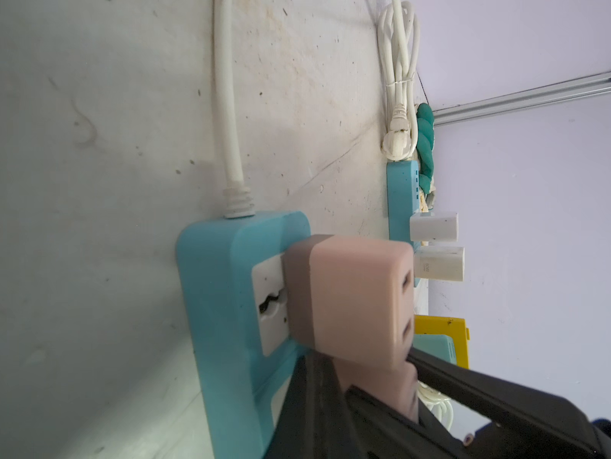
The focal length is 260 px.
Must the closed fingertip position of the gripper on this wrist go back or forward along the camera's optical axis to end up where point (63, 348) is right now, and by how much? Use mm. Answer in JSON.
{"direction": "back", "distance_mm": 19}

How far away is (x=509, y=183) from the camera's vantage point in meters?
0.585

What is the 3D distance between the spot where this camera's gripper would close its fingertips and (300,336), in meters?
0.016

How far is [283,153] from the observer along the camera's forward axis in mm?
155

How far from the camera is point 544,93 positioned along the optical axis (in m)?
0.536

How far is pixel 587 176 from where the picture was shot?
1.673ft

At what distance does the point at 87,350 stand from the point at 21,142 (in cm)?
5.6

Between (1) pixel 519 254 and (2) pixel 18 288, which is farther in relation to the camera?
(1) pixel 519 254

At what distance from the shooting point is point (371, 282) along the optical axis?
0.289 ft

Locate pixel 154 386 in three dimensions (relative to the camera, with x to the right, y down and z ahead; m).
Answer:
(-0.054, 0.053, 0.097)

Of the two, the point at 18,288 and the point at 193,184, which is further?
the point at 193,184

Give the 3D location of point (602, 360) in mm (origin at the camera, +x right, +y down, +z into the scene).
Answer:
(601, 247, 490)

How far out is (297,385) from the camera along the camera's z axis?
0.078 meters

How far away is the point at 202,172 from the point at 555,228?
28.71 inches

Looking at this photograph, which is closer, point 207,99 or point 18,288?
point 18,288

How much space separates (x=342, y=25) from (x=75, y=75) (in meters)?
0.211

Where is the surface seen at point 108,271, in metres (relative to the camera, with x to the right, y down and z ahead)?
(-0.062, 0.012, 0.085)

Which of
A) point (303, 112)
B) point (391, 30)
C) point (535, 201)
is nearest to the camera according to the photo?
point (303, 112)

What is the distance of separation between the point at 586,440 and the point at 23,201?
18.9cm

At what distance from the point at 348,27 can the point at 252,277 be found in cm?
23.9

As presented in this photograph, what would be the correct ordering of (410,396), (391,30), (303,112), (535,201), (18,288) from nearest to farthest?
(18,288), (410,396), (303,112), (391,30), (535,201)

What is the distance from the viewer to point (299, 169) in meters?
0.169

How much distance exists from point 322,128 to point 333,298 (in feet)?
0.444

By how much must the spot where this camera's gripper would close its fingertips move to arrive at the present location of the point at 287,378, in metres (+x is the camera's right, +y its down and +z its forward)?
(-0.013, 0.010, 0.014)

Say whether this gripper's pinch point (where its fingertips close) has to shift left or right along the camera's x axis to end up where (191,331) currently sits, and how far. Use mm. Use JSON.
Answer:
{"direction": "left", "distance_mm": 51}

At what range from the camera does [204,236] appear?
96mm

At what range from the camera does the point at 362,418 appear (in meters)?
0.067
